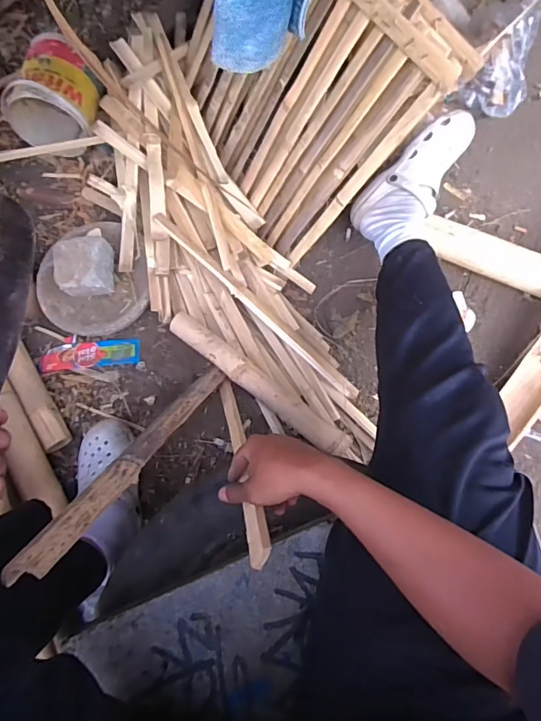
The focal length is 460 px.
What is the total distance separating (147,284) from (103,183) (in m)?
0.293

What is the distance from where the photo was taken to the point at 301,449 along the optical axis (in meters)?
0.473

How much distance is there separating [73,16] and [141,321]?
941 mm

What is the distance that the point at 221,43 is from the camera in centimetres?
24.1

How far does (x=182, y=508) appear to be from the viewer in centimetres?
66.3

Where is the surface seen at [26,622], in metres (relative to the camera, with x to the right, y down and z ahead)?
(-0.249, 0.266, 0.483)

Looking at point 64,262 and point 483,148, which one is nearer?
point 64,262

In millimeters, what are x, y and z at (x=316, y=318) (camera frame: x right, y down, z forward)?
(95, -91, 953)

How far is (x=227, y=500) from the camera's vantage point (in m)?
0.540

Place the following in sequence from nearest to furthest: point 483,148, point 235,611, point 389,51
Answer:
point 235,611 → point 389,51 → point 483,148

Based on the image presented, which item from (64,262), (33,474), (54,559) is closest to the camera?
(54,559)

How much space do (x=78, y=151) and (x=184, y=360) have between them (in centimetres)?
57.0

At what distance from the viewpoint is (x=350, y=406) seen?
2.900ft

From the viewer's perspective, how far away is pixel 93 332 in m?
0.916

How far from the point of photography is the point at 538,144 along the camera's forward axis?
1.030m

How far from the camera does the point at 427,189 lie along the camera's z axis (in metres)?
0.819

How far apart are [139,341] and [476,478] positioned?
697 millimetres

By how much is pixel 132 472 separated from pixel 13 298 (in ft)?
0.922

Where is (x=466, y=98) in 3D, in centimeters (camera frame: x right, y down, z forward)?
(44.7, -60.1, 102.5)

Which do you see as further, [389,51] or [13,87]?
[13,87]

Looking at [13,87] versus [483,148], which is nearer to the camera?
[13,87]

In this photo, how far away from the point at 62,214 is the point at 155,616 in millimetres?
877

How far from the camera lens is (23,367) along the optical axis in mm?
895
